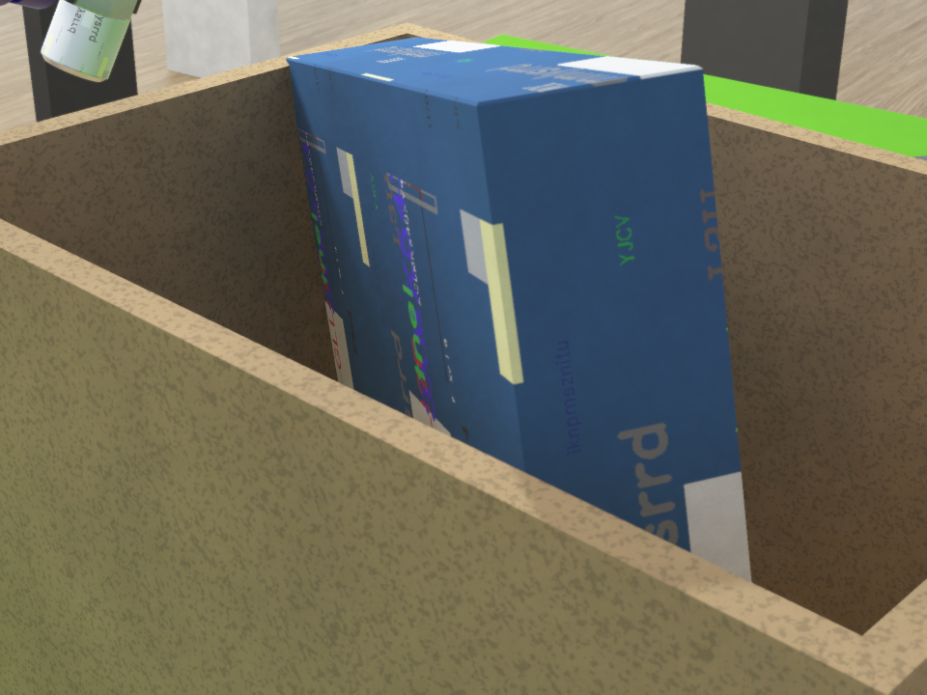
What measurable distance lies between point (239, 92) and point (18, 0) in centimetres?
49.6

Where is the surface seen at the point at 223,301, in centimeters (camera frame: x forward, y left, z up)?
(63.1, 9.9, 1.9)

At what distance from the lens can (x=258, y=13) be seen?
383.5 cm

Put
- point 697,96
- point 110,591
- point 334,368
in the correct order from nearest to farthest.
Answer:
point 697,96
point 110,591
point 334,368

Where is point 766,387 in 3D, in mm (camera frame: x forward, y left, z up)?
(590, -116, -15)

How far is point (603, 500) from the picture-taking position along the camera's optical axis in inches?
14.99

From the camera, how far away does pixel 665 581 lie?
30.7 cm

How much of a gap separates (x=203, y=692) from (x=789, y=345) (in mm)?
255

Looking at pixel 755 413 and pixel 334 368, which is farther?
pixel 334 368

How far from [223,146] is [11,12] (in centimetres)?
424.4

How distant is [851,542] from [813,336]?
0.273 feet

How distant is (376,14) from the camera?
4.565m

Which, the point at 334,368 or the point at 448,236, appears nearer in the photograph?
the point at 448,236

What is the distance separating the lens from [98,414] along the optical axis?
1.458ft

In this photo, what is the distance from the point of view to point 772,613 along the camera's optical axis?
0.977 ft

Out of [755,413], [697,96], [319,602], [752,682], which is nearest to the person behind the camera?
[752,682]

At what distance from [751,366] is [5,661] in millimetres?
299

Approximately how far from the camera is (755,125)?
21.89 inches

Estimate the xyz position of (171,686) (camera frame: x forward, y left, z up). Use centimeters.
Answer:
(47.0, 9.0, -10.4)

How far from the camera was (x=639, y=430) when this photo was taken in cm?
37.9

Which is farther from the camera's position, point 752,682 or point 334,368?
point 334,368

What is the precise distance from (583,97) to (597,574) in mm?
112

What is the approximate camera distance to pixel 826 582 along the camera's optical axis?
1.975ft
